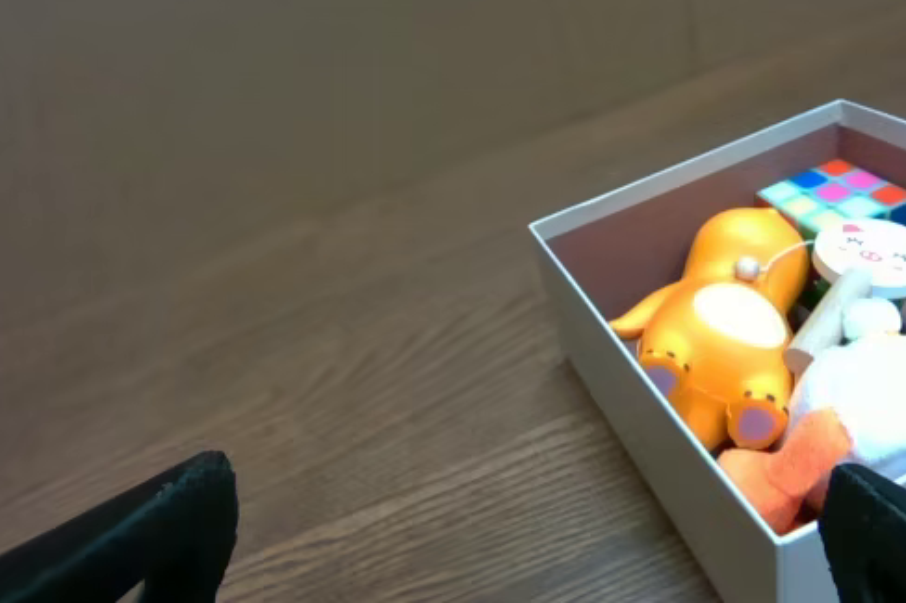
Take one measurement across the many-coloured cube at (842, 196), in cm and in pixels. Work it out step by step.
True size ~ 6.4 cm
Edge pixels: (772, 205), (901, 189)
Size in the image = sqrt((901 - 772)**2 + (205 - 189)**2) = 130 px
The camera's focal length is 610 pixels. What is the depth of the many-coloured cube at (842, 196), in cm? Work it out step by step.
Depth = focal length * true size / size in the image = 610 * 6.4 / 130 = 30.0 cm
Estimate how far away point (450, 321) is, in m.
0.41
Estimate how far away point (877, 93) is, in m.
0.51
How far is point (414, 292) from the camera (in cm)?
44.3
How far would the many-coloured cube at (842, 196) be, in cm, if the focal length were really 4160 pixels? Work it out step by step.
Depth = focal length * true size / size in the image = 4160 * 6.4 / 130 = 204.8 cm
